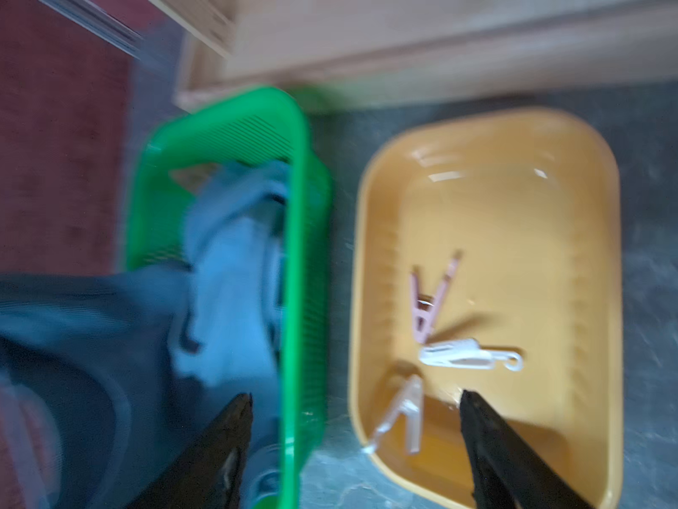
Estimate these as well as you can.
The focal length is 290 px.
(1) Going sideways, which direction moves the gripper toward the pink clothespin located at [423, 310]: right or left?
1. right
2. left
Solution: 1
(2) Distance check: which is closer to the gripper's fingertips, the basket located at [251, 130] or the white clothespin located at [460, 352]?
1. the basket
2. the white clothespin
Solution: 2
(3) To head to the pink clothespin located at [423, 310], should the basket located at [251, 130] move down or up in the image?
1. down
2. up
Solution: 1
